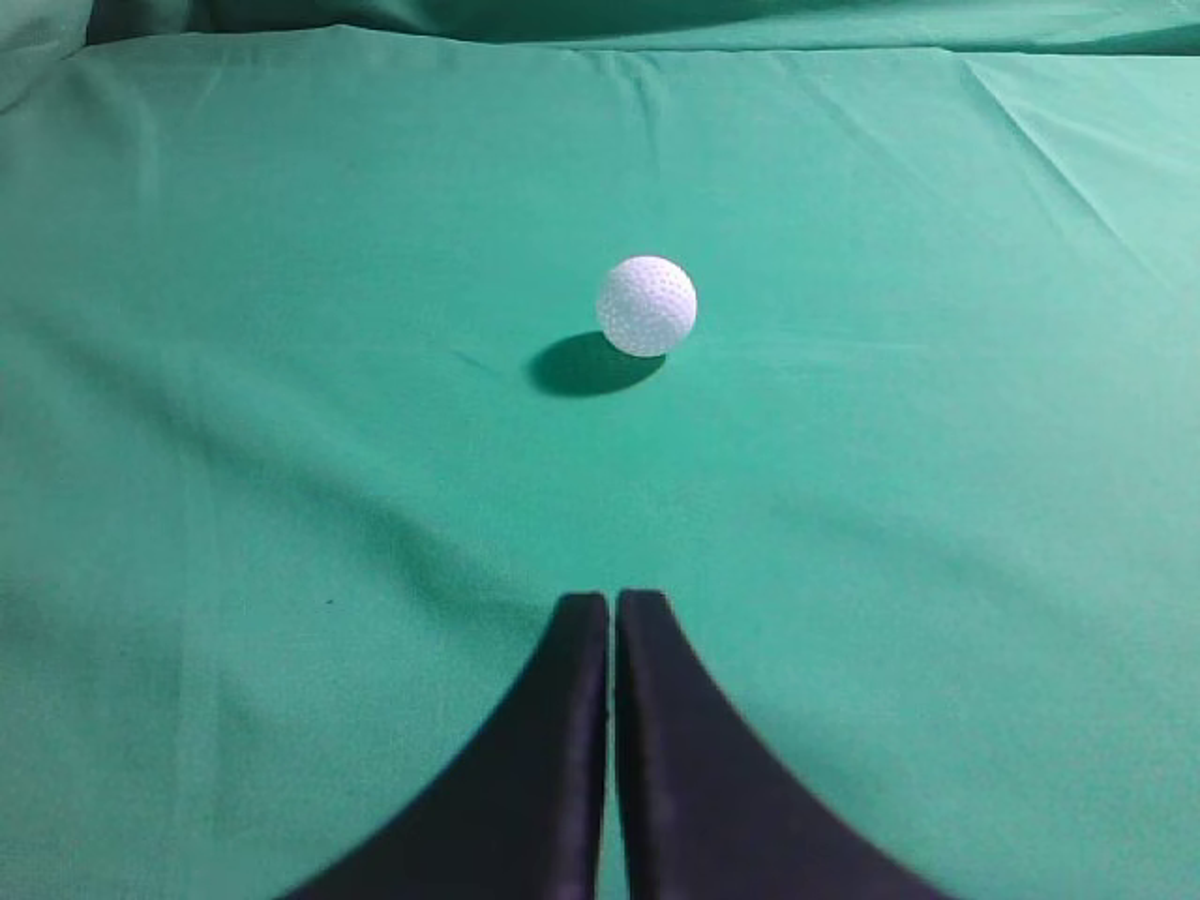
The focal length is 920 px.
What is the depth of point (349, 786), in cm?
23.2
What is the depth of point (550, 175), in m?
0.437
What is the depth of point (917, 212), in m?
0.421
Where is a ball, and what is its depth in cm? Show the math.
Pixel: (647, 299)
Edges: (611, 271), (680, 340)
Apparent size = sqrt((680 - 611)^2 + (340 - 271)^2) = 98 px
Actual size: about 3.4 cm
Depth = focal length * actual size / apparent size = 920 * 3.4 / 98 = 31.9 cm
